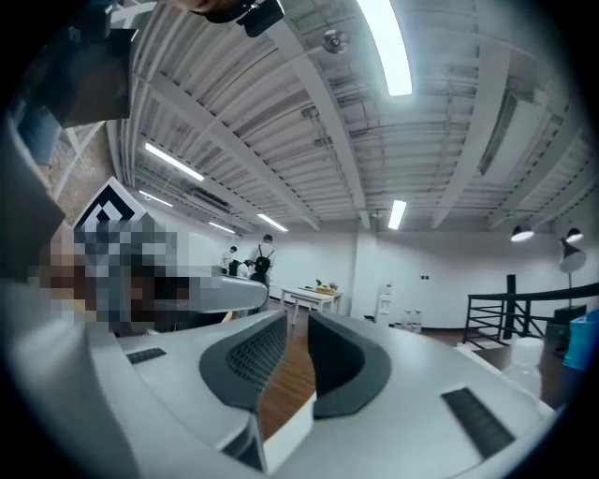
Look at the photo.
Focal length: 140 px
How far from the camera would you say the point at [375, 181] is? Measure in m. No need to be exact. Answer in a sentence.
From the lens, the point at [375, 181] is about 2.32 m away.

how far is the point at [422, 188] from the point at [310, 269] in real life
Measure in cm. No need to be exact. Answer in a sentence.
The Euclidean distance from the point at [310, 269] to the point at [422, 188] measures 349 cm.

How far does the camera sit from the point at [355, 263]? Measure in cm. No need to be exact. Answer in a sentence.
Measured from the camera, the point at [355, 263] is 366 cm away.

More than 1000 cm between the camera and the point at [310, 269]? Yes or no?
no

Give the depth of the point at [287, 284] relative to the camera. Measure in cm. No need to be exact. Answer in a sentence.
The range from the camera to the point at [287, 284] is 445 cm.

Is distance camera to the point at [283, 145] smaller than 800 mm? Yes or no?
no

